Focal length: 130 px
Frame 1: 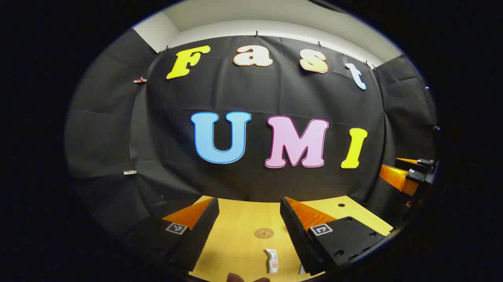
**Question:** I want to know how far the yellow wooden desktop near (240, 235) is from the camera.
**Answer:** 42.5 centimeters.

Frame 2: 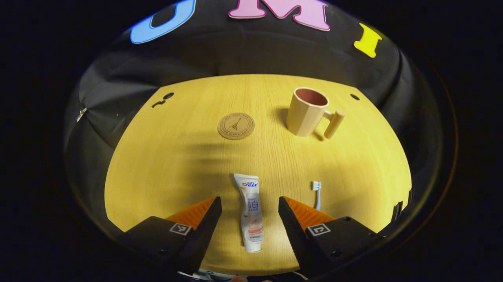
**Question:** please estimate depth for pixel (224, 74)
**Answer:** 47.4 centimeters.

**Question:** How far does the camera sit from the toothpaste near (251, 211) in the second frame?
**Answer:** 17.3 centimeters.

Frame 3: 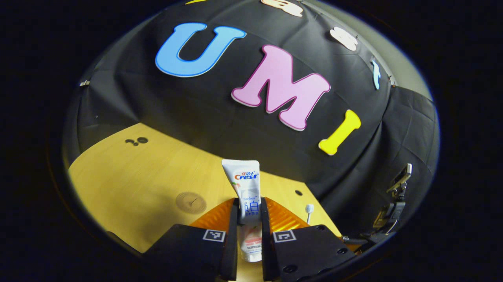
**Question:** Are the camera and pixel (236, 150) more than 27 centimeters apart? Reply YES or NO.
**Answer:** YES.

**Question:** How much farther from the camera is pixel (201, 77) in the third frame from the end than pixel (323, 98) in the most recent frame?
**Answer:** 18.3 centimeters.

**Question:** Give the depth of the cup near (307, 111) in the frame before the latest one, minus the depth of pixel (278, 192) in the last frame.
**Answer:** -34.1 centimeters.

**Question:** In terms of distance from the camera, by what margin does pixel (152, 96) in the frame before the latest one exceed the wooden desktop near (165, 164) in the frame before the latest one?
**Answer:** 17.8 centimeters.

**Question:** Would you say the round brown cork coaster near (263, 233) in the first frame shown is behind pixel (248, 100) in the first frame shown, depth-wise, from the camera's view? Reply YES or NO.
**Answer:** NO.

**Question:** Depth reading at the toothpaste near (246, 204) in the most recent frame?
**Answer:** 11.3 centimeters.

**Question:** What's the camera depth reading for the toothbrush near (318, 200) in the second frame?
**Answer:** 19.3 centimeters.

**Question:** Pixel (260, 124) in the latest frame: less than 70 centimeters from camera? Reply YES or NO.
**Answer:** YES.

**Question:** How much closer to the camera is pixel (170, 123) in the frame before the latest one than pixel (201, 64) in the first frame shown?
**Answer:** 31.9 centimeters.

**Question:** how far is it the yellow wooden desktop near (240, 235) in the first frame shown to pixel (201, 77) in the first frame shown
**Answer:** 101.1 centimeters.

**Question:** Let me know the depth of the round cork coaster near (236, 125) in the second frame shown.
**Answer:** 30.7 centimeters.

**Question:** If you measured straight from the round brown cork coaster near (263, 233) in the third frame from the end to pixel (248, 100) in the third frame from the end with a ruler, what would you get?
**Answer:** 78.2 centimeters.

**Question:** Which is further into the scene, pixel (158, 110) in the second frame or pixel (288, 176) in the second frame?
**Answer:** Pixel (158, 110) in the second frame.

